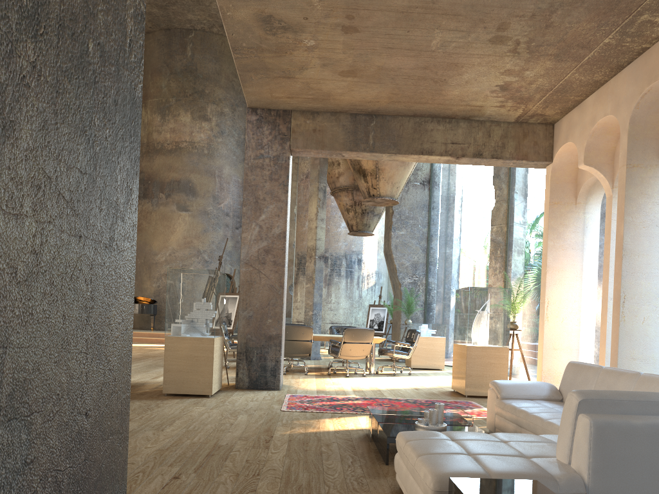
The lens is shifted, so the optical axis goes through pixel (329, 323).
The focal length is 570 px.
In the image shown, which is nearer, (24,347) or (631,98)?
(24,347)

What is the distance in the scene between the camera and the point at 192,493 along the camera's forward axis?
3.15 metres

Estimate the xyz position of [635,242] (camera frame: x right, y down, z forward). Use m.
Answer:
(3.25, -0.86, 6.01)

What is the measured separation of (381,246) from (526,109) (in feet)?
49.0

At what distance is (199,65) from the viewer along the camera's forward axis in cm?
2103

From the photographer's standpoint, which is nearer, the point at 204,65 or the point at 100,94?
the point at 100,94

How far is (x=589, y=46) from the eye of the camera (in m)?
5.68

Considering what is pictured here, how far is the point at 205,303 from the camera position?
27168 millimetres

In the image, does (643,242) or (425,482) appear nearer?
(425,482)

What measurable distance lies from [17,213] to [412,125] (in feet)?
25.3

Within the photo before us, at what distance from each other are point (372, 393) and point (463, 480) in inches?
221

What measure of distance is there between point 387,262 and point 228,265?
8.41 meters

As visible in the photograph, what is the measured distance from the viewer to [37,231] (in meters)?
0.76

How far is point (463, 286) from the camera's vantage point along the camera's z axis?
3000 cm

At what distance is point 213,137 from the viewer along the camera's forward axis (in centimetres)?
2126

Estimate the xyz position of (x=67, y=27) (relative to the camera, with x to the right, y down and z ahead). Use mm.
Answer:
(-382, -433, 826)

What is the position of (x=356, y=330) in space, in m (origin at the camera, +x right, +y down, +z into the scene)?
(0.48, 0.12, 9.89)

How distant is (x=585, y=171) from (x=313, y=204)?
24.2 ft

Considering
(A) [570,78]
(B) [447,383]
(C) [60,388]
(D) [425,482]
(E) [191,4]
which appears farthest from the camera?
(E) [191,4]

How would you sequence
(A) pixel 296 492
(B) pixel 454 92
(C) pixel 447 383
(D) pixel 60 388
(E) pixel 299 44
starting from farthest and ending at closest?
1. (C) pixel 447 383
2. (B) pixel 454 92
3. (E) pixel 299 44
4. (A) pixel 296 492
5. (D) pixel 60 388

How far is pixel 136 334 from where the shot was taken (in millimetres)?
18825

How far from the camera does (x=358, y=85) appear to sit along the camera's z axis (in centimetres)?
684

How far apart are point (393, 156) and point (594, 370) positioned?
174 inches
